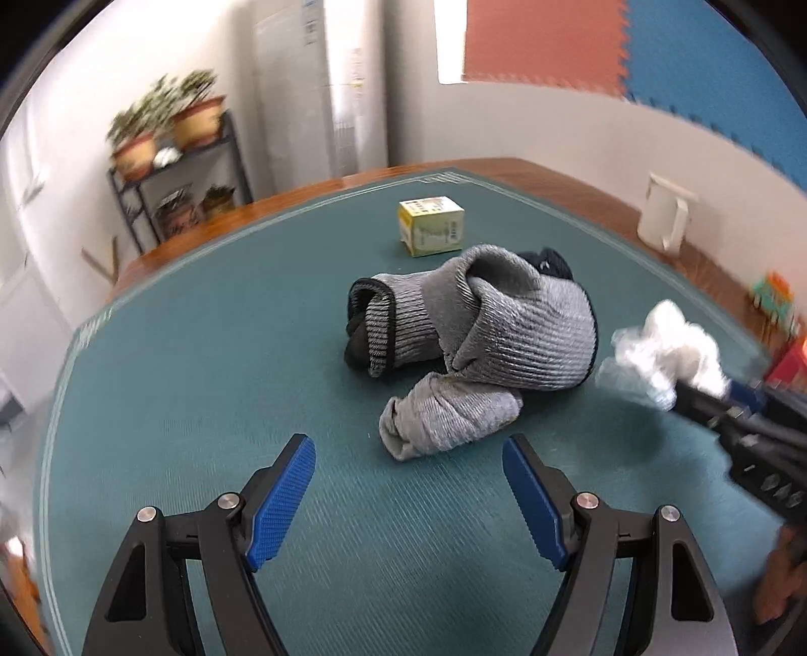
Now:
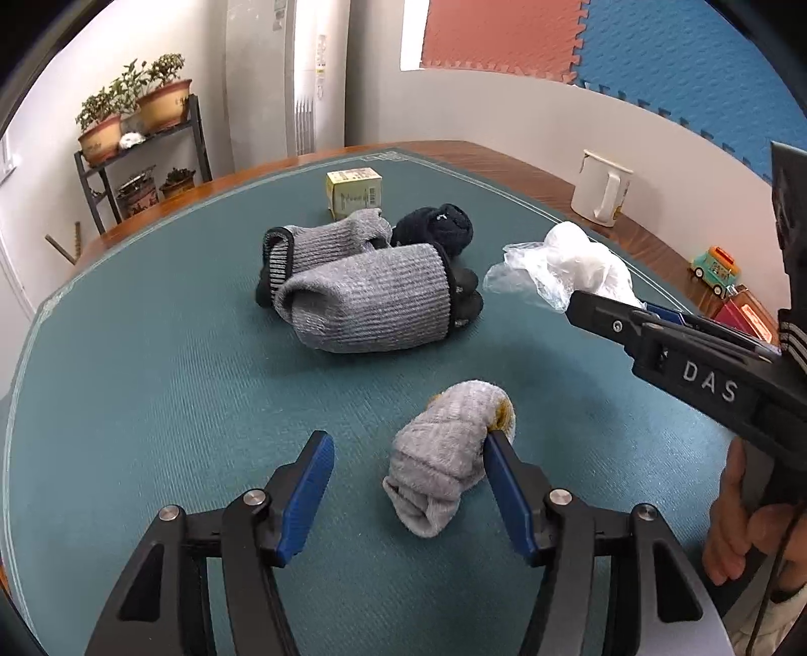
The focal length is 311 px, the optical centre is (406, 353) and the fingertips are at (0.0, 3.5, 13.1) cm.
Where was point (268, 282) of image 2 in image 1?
[364, 347]
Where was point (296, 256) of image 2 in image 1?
[399, 316]
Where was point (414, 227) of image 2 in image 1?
[523, 280]
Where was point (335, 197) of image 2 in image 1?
[414, 231]
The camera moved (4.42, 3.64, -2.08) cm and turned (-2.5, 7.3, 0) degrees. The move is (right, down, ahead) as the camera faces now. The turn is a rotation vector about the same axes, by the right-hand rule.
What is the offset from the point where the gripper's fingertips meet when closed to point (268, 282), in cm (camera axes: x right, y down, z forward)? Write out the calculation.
Match in image 1: (364, 347)
Lens distortion: too large to triangulate
Depth by eye ~ 18.4 cm
Right of the camera ~ -9.0 cm
Down from the camera ~ -4.6 cm
From the fingertips = (right, down, depth) - fingertips = (-9.0, -4.6, 18.4) - (0.0, 3.5, 13.1) = (-9.0, -8.1, 5.3) cm
Would closing now pinch that exact spot? no
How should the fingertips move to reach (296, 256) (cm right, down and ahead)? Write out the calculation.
Match in image 1: (399, 316)
Lens distortion: too large to triangulate
Depth by eye ~ 18.5 cm
Right of the camera ~ -7.1 cm
Down from the camera ~ -6.3 cm
From the fingertips = (right, down, depth) - fingertips = (-7.1, -6.3, 18.5) - (0.0, 3.5, 13.1) = (-7.1, -9.8, 5.4) cm
Would closing now pinch that exact spot? no
